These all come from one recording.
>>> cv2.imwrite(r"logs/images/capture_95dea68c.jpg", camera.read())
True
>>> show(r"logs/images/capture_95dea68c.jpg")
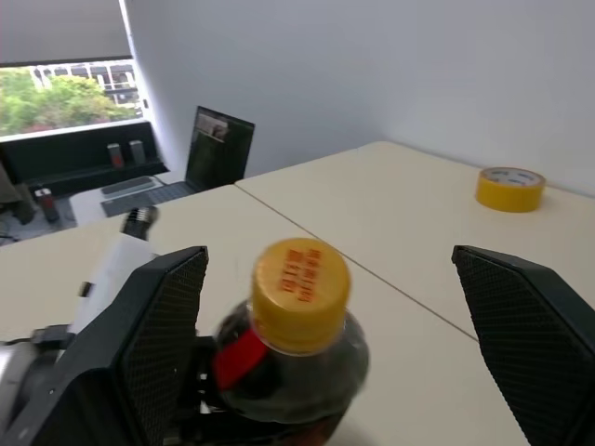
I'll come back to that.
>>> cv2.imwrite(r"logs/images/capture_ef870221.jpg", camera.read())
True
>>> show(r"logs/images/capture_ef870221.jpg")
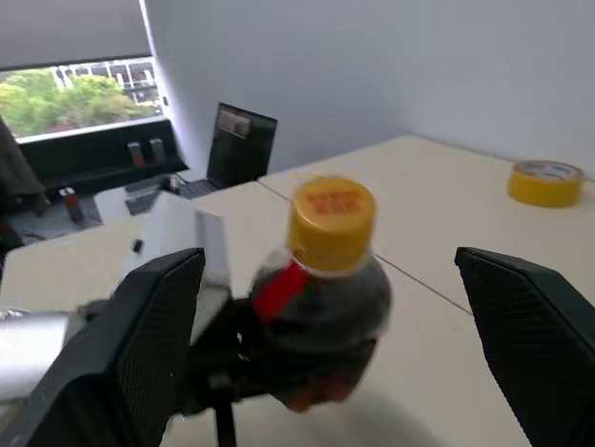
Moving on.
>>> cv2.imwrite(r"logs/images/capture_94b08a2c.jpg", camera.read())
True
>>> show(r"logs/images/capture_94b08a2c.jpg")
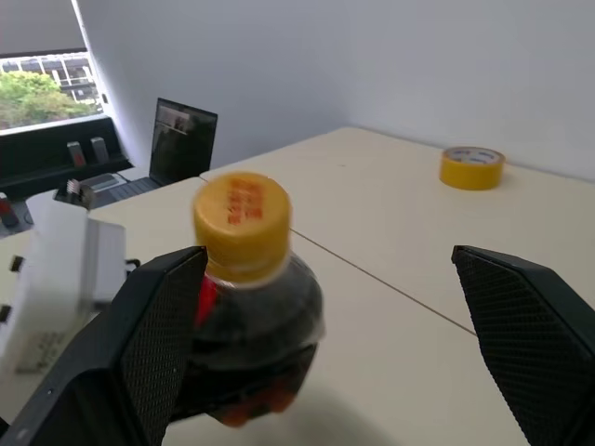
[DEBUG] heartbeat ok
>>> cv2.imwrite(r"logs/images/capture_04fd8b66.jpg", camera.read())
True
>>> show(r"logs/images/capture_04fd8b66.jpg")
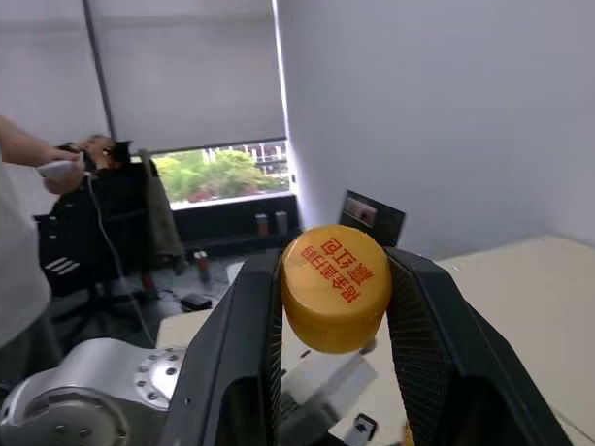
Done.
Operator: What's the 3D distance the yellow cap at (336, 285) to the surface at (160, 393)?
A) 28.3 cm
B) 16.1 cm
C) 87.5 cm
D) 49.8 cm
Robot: B
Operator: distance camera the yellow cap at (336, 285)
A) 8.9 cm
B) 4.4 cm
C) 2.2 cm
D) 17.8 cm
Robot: A
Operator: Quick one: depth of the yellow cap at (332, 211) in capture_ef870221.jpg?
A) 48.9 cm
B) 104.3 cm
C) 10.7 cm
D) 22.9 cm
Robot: C
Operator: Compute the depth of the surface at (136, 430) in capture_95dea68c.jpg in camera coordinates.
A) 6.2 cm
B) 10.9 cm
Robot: A
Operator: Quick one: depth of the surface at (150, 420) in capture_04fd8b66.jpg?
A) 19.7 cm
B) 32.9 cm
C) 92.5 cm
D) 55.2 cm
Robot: A
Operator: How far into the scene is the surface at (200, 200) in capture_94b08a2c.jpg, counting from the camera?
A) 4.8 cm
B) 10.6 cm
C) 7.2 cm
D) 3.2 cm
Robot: B
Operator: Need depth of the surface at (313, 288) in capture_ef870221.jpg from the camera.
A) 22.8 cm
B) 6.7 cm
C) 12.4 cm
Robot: C
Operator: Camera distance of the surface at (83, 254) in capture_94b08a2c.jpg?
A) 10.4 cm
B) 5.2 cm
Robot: A
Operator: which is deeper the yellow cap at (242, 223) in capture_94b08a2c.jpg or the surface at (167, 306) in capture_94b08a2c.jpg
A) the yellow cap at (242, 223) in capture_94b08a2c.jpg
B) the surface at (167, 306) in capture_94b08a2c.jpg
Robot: A
